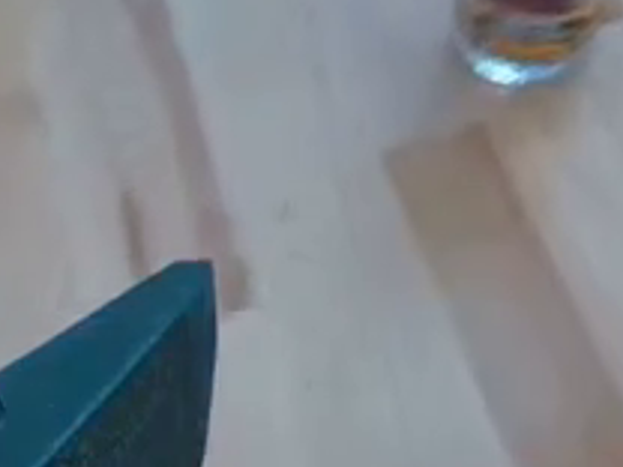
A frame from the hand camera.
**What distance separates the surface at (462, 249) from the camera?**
25.1 centimeters

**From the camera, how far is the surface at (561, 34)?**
25.9 centimeters

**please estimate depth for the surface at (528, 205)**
25.5 centimeters

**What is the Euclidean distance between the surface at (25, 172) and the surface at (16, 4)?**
6.6 centimeters

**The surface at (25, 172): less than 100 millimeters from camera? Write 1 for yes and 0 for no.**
0

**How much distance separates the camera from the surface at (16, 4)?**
30.9 centimeters

